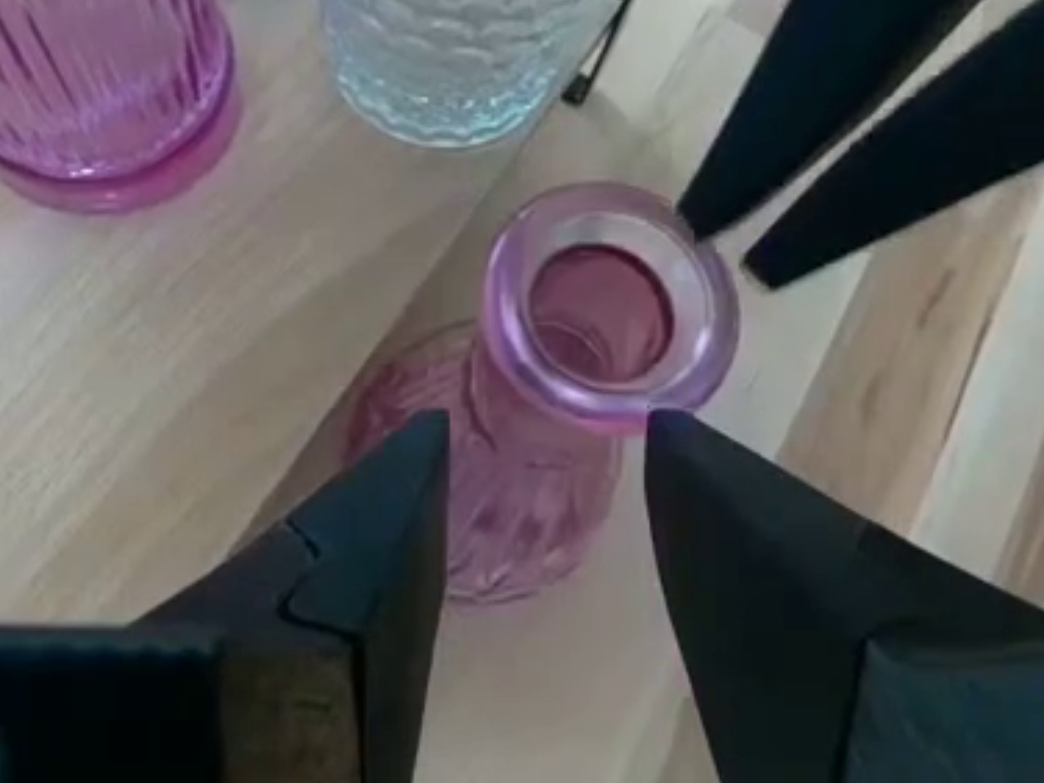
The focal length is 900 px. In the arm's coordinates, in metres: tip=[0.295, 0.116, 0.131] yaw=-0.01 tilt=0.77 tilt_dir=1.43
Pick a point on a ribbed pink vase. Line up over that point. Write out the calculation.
Ribbed pink vase: pixel (598, 342)
Spot straight below the gripper: (471, 557)
Error right in the image ~ 0.007 m
Error up in the image ~ 0.016 m
Image right, in the arm's axes = (cos(yaw), sin(yaw)) = (cos(-0.01), sin(-0.01)) = (1.000, -0.010)
Image up, in the arm's axes = (-sin(yaw), cos(yaw)) = (0.010, 1.000)
Move = error right * image right + error up * image up = 0.007 * (1.000, -0.010) + 0.016 * (0.010, 1.000) = (0.007, 0.016) m
Goal = tip + move = (0.295, 0.116) + (0.007, 0.016) = (0.302, 0.132) m
Length of the move = sqrt(0.007**2 + 0.016**2) = 0.017 m
Lined up to begin with (within 0.02 m)? 0.017 < 0.02, so yes
